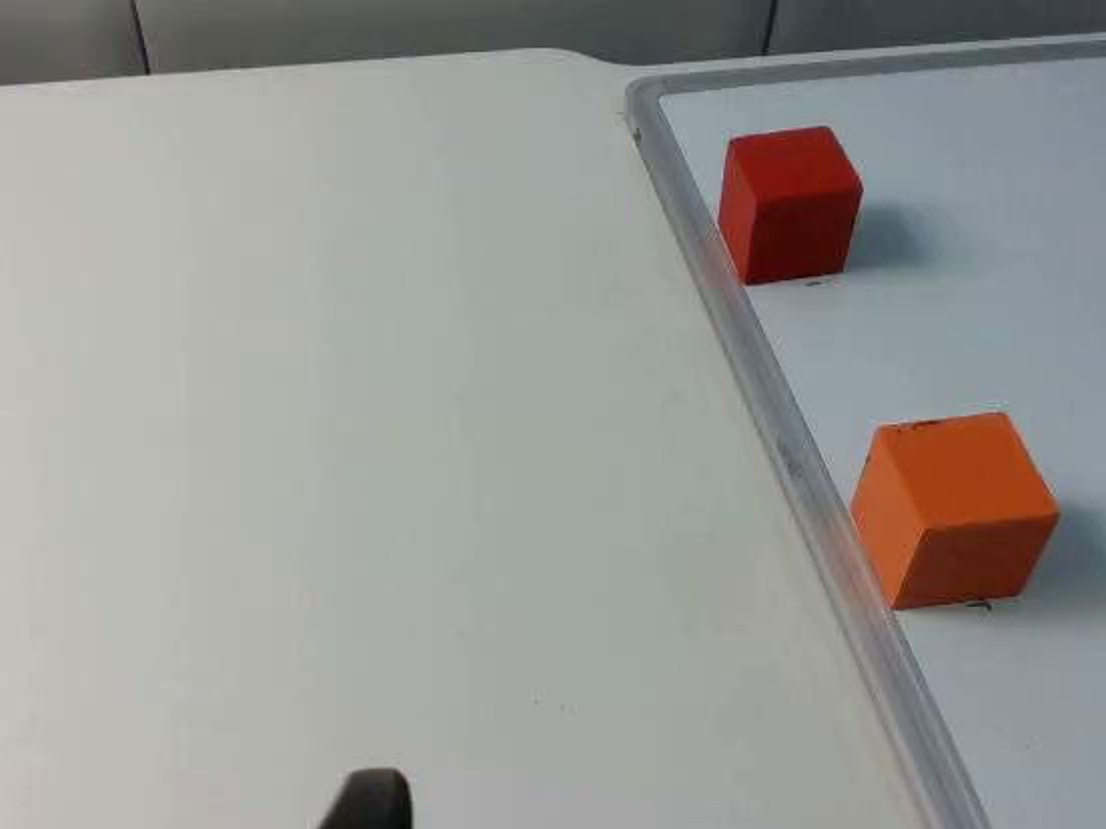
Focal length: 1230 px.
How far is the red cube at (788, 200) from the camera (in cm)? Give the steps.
Real size ≈ 6.7 cm
Opposite edges: (780, 133), (799, 276)
Size in the image = √((799 - 780)² + (276 - 133)²) = 144 px
Distance = focal length · real size / size in the image = 1230 · 6.7 / 144 = 57.2 cm
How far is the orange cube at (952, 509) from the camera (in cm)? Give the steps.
Real size ≈ 7.2 cm
Opposite edges: (857, 521), (1052, 498)
Size in the image = √((1052 - 857)² + (521 - 498)²) = 196 px
Distance = focal length · real size / size in the image = 1230 · 7.2 / 196 = 45.2 cm
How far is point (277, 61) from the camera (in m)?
0.792
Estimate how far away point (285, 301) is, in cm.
59.7
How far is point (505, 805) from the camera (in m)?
0.420
